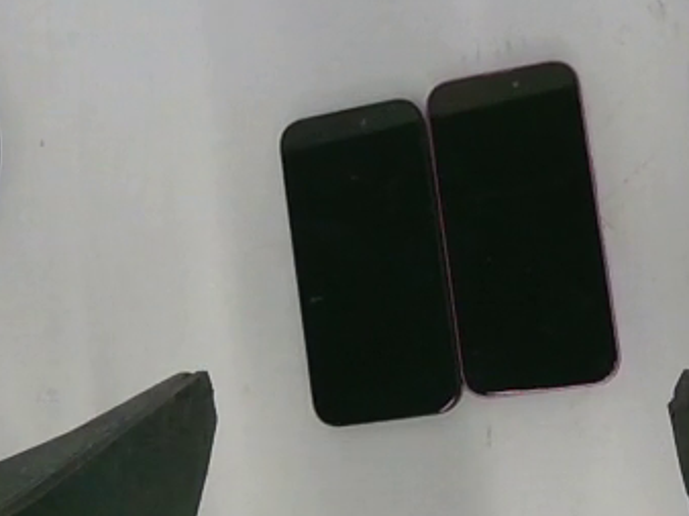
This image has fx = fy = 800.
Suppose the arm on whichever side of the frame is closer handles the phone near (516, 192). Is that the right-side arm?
yes
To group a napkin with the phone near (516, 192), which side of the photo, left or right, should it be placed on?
right
